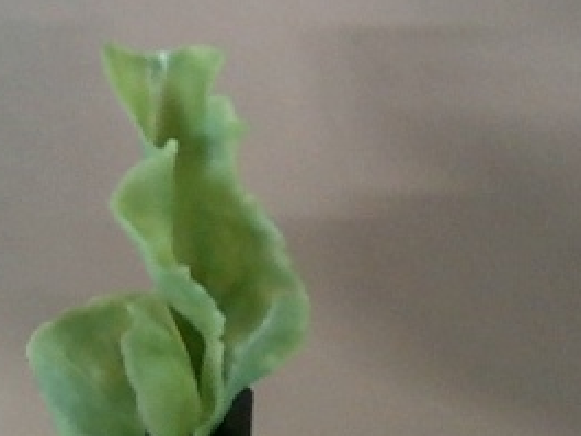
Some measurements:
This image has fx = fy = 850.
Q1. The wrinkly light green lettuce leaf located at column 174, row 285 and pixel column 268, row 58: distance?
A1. Around 0.108m, point to point.

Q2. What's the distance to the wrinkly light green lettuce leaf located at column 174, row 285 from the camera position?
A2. Maybe 0.134m.

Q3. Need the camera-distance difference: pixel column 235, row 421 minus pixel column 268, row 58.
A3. Around -0.078m, I think.

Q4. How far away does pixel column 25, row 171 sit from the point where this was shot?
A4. Pixel column 25, row 171 sits about 0.249m away.

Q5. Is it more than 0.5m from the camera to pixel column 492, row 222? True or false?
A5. False

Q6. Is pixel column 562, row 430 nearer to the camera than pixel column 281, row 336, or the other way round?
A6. Going with pixel column 281, row 336.

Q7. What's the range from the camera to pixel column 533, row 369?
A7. Its depth is about 0.262m.

